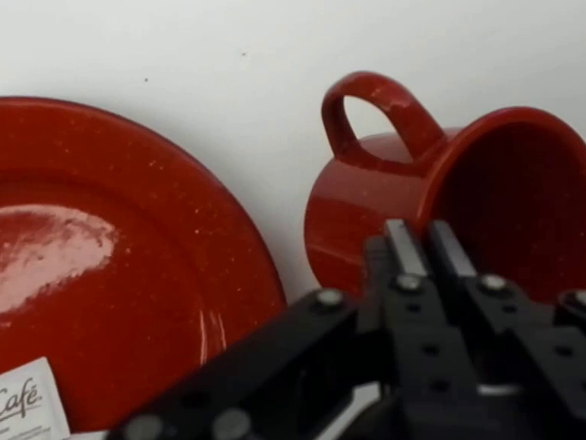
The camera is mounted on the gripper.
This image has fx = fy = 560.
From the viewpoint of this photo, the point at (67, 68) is 0.28 m away.
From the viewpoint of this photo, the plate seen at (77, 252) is 0.29 m away.
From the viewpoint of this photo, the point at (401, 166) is 0.19 m away.
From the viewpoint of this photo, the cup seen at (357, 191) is 0.21 m away.
